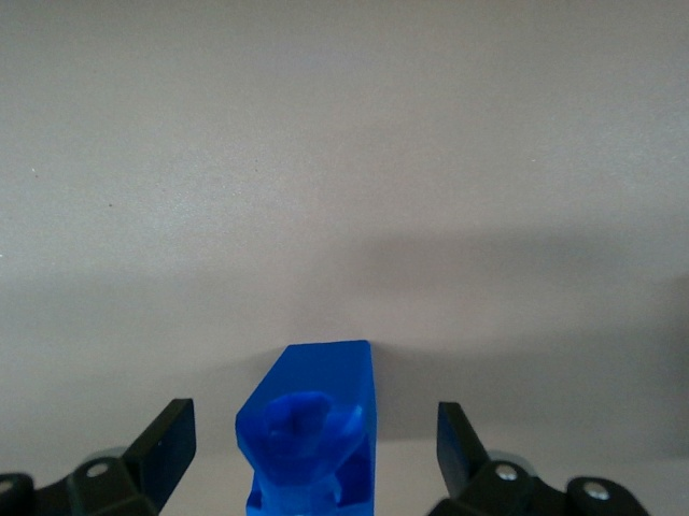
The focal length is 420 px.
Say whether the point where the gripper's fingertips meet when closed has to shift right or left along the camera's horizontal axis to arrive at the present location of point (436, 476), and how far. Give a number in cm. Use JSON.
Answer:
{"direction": "right", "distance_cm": 5.7}

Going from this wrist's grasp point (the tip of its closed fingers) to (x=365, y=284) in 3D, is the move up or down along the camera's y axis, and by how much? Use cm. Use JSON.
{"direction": "up", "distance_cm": 4.0}

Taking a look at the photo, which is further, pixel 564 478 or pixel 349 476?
pixel 564 478

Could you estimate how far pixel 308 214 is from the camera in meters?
0.22

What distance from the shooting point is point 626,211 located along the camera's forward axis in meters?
0.20

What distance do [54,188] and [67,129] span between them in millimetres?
33

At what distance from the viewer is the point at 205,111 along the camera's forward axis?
215 mm

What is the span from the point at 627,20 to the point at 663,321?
148 millimetres

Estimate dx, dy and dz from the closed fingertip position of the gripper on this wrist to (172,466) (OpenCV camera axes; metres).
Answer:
(-0.042, 0.008, -0.034)

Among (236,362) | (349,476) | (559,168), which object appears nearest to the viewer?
(349,476)

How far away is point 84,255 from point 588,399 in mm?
283

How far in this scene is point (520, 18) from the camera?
199 millimetres

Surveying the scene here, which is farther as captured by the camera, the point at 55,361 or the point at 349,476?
the point at 55,361

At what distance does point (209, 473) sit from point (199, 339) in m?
0.08

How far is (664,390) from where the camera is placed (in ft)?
0.69

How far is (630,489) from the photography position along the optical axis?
21.7 centimetres

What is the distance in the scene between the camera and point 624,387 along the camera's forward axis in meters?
0.21

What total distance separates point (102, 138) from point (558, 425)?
287mm

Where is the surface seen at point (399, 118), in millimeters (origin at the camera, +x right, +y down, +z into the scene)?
(25, -70, 208)

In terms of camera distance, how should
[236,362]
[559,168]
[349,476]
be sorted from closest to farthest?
[349,476], [559,168], [236,362]

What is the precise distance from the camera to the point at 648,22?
19.5 cm

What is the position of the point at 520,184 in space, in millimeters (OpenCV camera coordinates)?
(85, -37, 207)

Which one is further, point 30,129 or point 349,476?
point 30,129

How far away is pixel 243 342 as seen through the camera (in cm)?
22.7

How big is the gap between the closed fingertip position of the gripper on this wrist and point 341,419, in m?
0.01

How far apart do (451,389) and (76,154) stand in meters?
0.24

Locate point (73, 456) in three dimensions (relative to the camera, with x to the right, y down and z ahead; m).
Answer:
(-0.163, 0.117, 0.242)
